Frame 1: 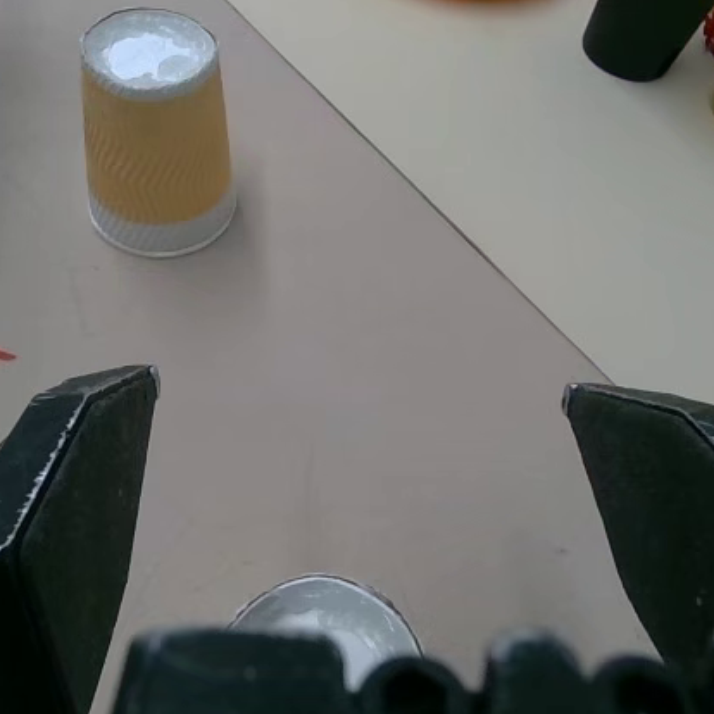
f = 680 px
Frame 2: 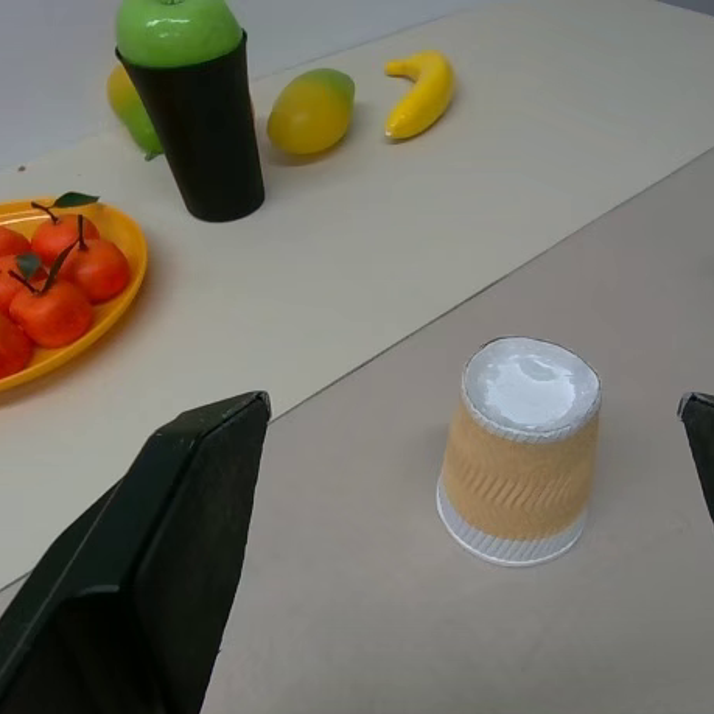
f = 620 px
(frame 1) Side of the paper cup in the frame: left.
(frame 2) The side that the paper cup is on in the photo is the right.
